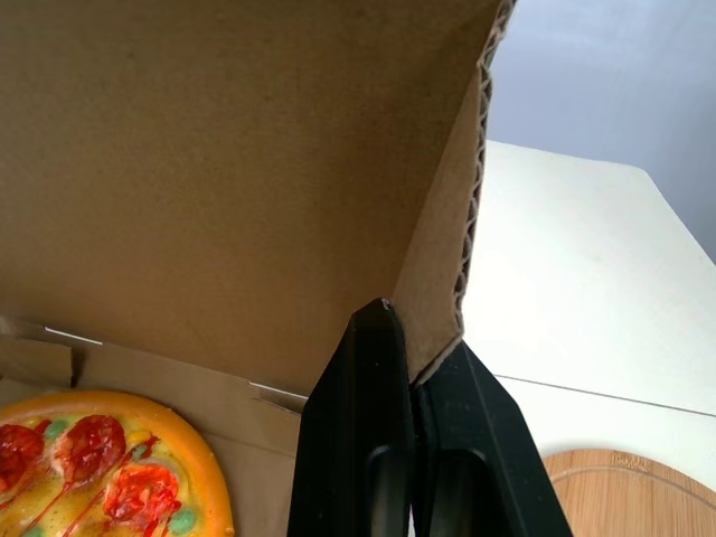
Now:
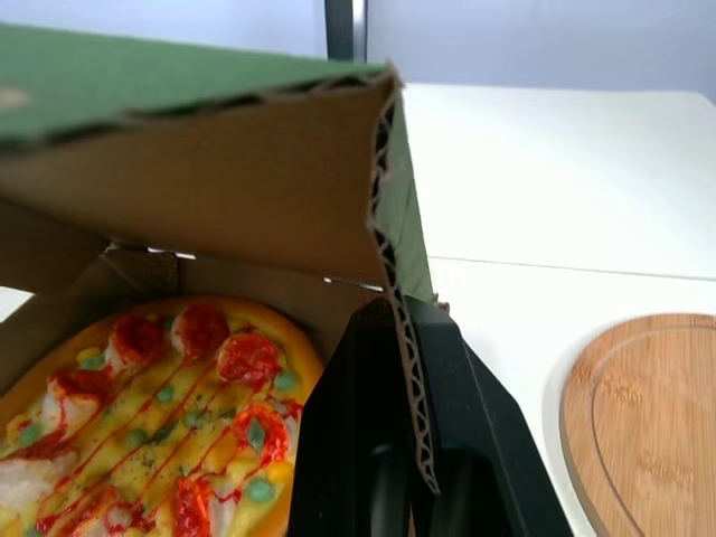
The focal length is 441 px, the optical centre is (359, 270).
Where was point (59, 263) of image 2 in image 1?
out of view
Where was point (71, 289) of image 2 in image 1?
out of view
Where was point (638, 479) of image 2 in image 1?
out of view
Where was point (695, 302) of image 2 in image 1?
[602, 427]
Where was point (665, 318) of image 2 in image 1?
[572, 451]
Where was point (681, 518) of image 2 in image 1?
out of view
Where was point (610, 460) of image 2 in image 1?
out of view
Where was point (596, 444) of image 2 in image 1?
out of view
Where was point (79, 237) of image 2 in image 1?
out of view
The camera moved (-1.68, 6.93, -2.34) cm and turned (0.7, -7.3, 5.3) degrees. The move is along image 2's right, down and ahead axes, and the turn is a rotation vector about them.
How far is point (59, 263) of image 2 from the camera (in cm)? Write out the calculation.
Match in image 1: out of view, so can't triangulate
Estimated depth ≈ 22.2 cm
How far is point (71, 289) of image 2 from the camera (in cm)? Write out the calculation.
Match in image 1: out of view, so can't triangulate
Estimated depth ≈ 23.6 cm
